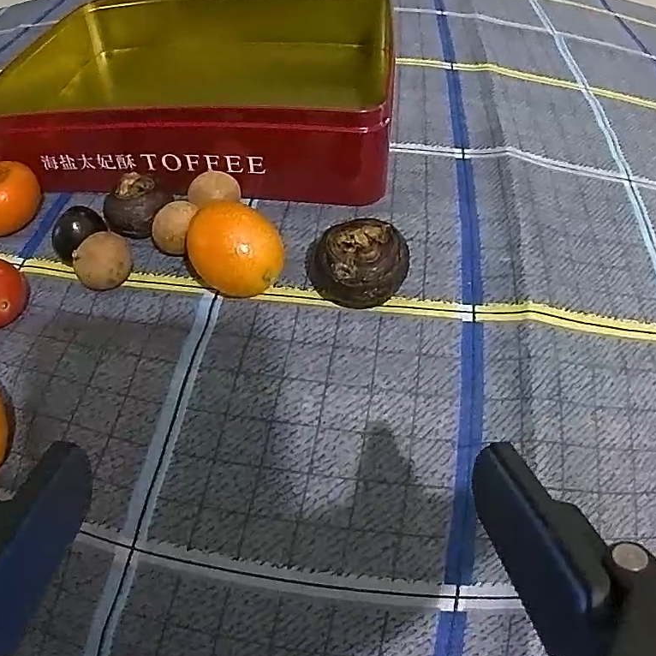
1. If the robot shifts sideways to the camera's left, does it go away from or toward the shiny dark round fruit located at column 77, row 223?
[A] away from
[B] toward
[B]
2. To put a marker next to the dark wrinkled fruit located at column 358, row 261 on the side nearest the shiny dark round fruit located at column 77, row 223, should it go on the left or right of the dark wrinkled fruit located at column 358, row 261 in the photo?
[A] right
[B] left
[B]
